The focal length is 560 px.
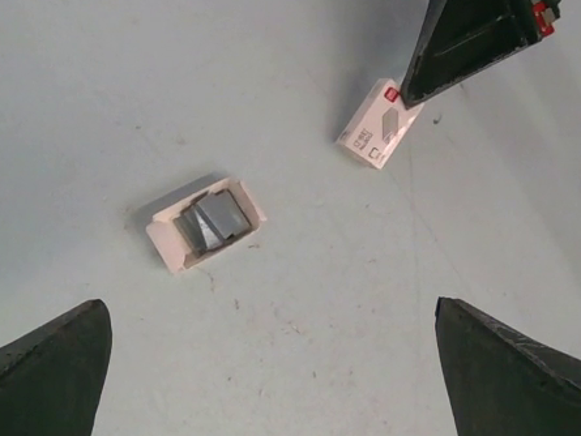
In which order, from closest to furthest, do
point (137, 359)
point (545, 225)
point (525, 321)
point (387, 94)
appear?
1. point (137, 359)
2. point (387, 94)
3. point (525, 321)
4. point (545, 225)

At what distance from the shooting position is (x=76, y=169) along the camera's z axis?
308mm

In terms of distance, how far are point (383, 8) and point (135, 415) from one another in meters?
0.345

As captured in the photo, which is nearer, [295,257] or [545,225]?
[295,257]

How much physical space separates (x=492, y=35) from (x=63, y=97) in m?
0.266

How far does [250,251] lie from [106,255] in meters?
0.084

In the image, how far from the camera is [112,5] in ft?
1.138

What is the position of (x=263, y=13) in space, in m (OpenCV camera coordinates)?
(-0.019, -0.141, 0.394)

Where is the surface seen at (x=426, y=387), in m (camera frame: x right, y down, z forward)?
(0.088, 0.110, 0.362)

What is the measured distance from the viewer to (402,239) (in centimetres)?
38.8

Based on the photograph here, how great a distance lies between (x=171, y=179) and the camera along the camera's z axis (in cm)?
32.9

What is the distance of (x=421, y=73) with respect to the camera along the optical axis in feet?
1.209

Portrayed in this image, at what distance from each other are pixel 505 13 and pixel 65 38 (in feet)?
0.877

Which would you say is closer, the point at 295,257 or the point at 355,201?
the point at 295,257

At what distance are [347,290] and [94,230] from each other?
15.8 centimetres

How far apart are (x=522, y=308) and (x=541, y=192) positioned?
4.05 inches

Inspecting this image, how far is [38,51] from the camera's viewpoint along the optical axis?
31.9 centimetres

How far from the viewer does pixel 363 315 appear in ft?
1.174

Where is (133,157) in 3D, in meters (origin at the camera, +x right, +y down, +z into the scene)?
(-0.091, -0.035, 0.324)

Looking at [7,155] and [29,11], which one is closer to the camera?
[7,155]

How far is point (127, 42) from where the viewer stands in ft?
1.128

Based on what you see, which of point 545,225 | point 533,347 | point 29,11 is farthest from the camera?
point 545,225

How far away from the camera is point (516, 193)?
448 millimetres
